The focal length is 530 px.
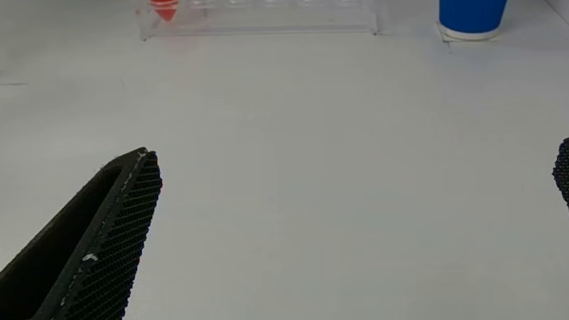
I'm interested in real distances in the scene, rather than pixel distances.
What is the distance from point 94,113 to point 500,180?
0.31 m

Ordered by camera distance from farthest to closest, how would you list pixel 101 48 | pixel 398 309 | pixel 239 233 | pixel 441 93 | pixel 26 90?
1. pixel 101 48
2. pixel 26 90
3. pixel 441 93
4. pixel 239 233
5. pixel 398 309

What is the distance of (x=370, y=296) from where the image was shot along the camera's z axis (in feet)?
0.87

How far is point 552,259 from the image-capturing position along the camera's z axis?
0.28 m

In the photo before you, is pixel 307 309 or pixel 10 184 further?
pixel 10 184

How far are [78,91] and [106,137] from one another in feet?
0.28

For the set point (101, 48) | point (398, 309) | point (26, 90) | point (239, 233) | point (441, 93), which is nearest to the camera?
point (398, 309)

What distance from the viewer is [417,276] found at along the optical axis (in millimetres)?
273

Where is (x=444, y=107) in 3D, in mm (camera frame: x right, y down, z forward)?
(125, -41, 406)

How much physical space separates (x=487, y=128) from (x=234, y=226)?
0.20 m

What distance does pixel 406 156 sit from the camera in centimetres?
35.8

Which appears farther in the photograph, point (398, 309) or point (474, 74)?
point (474, 74)

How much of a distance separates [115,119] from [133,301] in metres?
0.19

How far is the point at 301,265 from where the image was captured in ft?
0.93

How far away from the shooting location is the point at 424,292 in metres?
0.26

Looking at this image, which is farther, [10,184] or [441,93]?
[441,93]

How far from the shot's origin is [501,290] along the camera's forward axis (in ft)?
0.86

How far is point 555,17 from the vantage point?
0.54 m

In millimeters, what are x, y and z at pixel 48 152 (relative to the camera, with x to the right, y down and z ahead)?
(-168, -5, 386)

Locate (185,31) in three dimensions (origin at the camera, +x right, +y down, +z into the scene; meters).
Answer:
(-0.099, -0.129, 0.543)

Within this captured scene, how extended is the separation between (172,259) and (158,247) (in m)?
0.01

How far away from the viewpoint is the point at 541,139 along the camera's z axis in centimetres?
36.5

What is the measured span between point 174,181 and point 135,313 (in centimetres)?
10.6
